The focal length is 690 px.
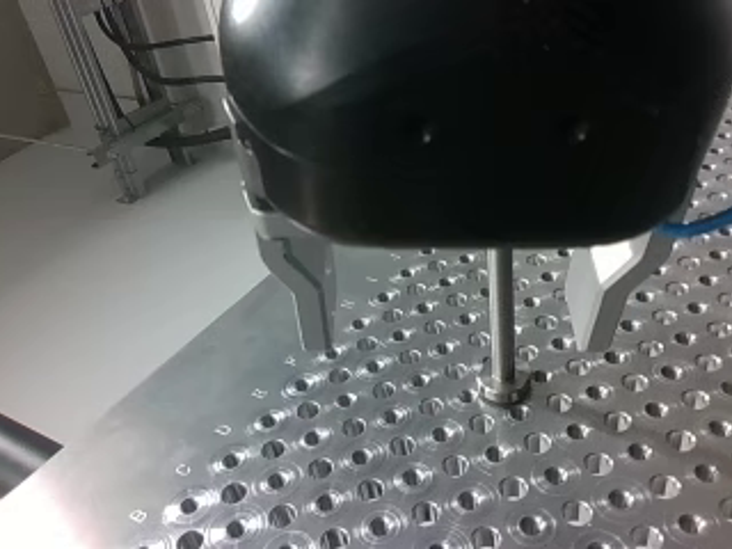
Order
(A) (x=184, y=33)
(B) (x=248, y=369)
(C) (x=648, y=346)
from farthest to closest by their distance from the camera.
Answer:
(A) (x=184, y=33) → (B) (x=248, y=369) → (C) (x=648, y=346)

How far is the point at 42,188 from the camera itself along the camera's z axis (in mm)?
2135

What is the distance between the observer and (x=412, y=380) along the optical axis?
0.850ft

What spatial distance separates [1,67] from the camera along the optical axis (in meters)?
2.31

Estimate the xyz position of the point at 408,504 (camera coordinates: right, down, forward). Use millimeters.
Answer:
(13, 71, 213)

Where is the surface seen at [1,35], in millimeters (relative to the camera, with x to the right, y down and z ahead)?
(-1149, -753, 2284)

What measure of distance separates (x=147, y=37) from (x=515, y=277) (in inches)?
74.44

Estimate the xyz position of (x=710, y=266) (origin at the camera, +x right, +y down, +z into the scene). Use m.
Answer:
(0.146, -0.003, 0.289)

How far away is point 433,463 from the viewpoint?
0.738 ft

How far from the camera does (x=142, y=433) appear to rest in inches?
10.07

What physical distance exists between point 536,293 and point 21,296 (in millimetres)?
1626

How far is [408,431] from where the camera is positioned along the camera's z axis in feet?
0.78

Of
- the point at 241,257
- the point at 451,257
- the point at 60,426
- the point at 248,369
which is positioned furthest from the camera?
the point at 241,257

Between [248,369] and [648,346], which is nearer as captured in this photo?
[648,346]

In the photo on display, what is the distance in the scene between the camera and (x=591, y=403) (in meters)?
0.24

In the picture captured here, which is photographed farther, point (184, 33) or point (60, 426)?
point (184, 33)

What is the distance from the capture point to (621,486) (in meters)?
0.21

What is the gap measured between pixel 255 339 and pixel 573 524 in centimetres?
15.0

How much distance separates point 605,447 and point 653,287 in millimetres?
91

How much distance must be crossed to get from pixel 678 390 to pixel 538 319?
61 mm

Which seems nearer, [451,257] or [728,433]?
[728,433]

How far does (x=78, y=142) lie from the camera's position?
238.7 centimetres

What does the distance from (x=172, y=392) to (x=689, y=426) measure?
7.39 inches
